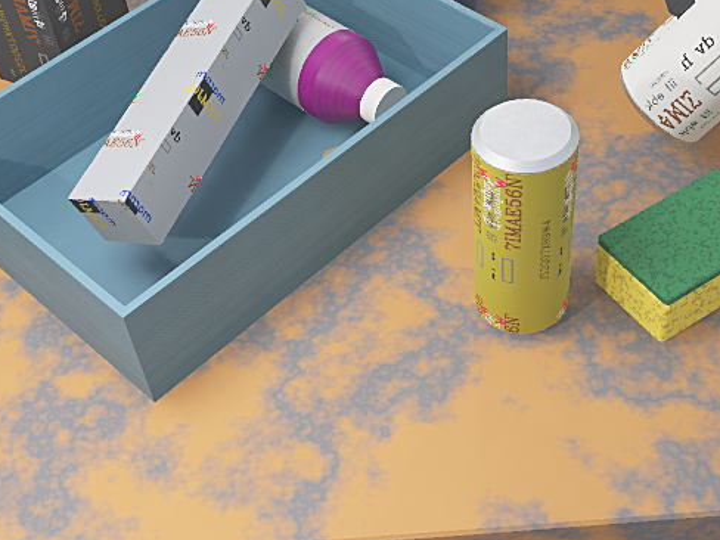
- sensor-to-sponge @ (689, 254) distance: 65.4 cm
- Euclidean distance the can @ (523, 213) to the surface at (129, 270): 25.9 cm
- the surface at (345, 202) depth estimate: 70.6 cm
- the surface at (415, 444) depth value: 63.6 cm
